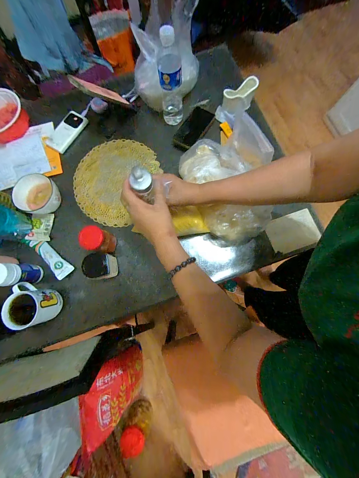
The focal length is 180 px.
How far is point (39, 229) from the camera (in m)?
0.530
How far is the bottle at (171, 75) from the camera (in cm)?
51.2
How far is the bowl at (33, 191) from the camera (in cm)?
53.2
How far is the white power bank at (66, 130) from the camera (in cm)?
60.6
